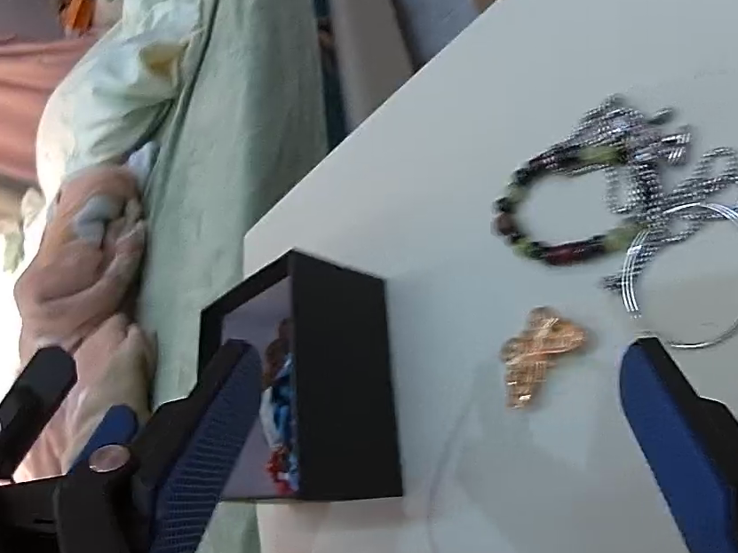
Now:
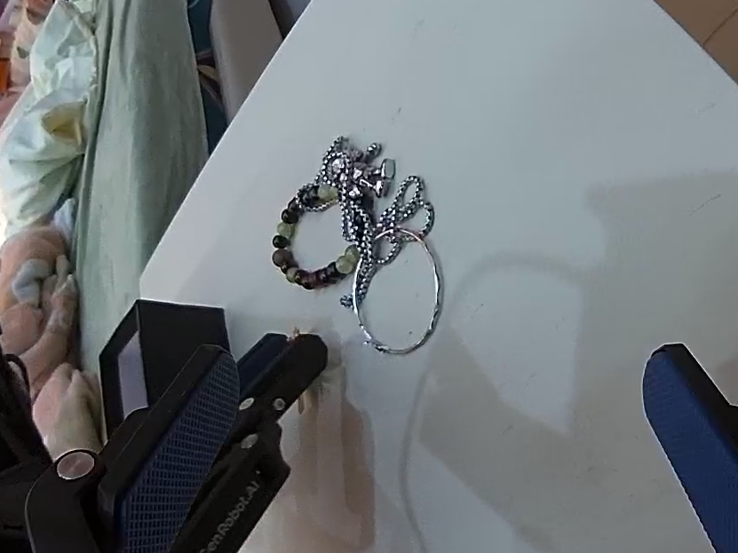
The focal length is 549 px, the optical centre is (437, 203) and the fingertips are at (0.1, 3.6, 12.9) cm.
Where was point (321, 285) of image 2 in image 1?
[572, 261]
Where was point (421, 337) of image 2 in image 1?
[724, 331]
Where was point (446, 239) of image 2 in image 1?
out of view
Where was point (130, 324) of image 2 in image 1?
[270, 276]
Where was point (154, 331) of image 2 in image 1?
[310, 289]
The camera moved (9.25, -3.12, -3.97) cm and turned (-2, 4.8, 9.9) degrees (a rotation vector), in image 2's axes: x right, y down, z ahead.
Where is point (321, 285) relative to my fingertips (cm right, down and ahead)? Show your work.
In image 1: (572, 261)
Lens distortion: small
With the camera's turn undone = (572, 261) rotated by (2, -4.8, -9.9) degrees = (530, 221)
Shift in x = 530 - 321 = 209 px
Pixels from centre = 530 - 437 = 93 px
Depth = (focal length * move right - pixels from centre * move ahead) / shift = (549 * 9.25 - 93 * (-3.97)) / 209 = (5078.25 - (-369.21)) / 209 = 5447.46 / 209 = 26.1 cm
Right of the camera = (x - centre x) * depth / focal length = (321 - 437) * 26.1 / 549 = -5.5 cm
Down from the camera = (y - centre y) * depth / focal length = (285 - 203) * 26.1 / 549 = 3.9 cm
Offset = (right, down, depth) - fingertips = (-5.5, 3.9, 26.1) - (0.1, 3.6, 12.9) = (-5.6, 0.3, 13.2) cm
Is that point where the fingertips would close? no
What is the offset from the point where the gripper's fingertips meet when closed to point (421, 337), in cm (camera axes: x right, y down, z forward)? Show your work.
In image 1: (724, 331)
Lens distortion: too large to triangulate
Depth by eye: about 20.8 cm
Right of the camera = (x - centre x) * depth / focal length = (421 - 437) * 20.8 / 549 = -0.6 cm
Down from the camera = (y - centre y) * depth / focal length = (337 - 203) * 20.8 / 549 = 5.1 cm
Offset = (right, down, depth) - fingertips = (-0.6, 5.1, 20.8) - (0.1, 3.6, 12.9) = (-0.7, 1.5, 7.9) cm
Is that point where the fingertips would close? no
